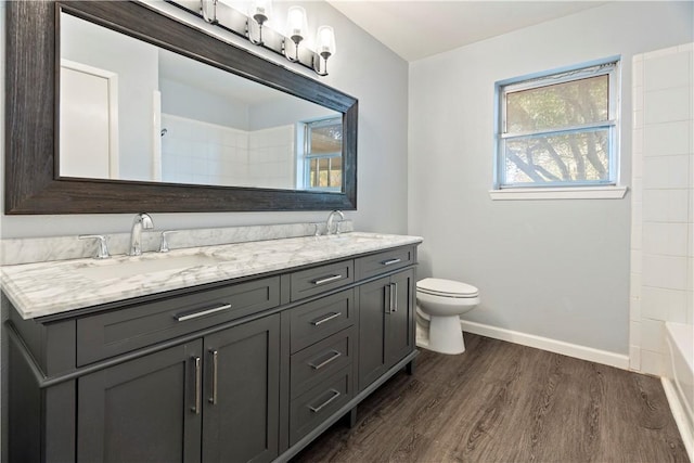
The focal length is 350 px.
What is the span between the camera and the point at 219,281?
108 centimetres

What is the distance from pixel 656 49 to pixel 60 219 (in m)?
3.25

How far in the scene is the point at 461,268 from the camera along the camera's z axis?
118 inches

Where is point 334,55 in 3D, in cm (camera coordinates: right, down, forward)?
(-9, -120, 241)

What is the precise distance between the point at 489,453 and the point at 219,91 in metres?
2.08

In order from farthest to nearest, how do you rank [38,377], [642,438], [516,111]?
[516,111], [642,438], [38,377]

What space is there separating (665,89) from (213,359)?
285 centimetres

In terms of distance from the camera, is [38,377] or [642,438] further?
[642,438]

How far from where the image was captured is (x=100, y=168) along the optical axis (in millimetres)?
1325

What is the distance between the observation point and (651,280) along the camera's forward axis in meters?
2.22

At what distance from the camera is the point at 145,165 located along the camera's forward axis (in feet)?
4.77

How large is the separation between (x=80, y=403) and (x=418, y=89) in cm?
316

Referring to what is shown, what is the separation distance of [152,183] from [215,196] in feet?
0.97

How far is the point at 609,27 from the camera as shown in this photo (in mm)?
2318

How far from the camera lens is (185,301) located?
3.31 feet

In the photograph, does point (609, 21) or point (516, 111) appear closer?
point (609, 21)

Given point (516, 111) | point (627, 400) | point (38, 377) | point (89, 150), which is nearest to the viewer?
point (38, 377)

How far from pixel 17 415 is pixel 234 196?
43.9 inches

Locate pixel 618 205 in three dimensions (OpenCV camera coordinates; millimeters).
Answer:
(1781, -171, 2311)

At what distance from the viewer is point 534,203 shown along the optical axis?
2.64 metres

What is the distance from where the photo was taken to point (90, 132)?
130 centimetres

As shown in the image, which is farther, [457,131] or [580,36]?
[457,131]

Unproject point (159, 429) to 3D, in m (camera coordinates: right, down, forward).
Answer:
(-0.51, 0.54, 0.96)
